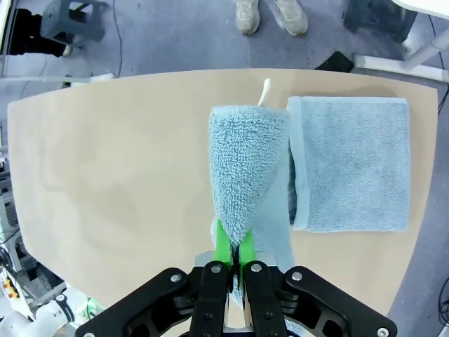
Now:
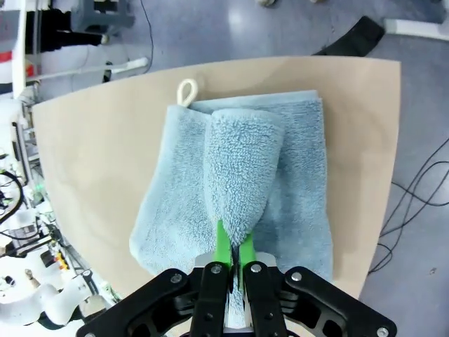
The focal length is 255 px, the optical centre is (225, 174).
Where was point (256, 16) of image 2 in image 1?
[236, 43]
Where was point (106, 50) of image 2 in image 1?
[67, 63]
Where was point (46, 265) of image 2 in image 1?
out of view
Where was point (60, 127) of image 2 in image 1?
[65, 122]
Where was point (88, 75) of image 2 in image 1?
[41, 88]
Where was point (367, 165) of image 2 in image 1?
[423, 143]
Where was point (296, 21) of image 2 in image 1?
[274, 51]
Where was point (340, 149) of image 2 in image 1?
[410, 134]
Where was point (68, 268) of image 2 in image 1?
[18, 297]
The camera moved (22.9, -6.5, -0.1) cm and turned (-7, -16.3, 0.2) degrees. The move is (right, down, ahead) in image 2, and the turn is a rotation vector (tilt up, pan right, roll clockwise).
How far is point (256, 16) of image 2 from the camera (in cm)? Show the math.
In image 1: (236, 43)
Lens distortion: too large to triangulate
Estimated depth ≈ 104.1 cm
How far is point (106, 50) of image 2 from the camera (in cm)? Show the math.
In image 1: (67, 63)
Lens distortion: too large to triangulate
Estimated depth ≈ 190.8 cm
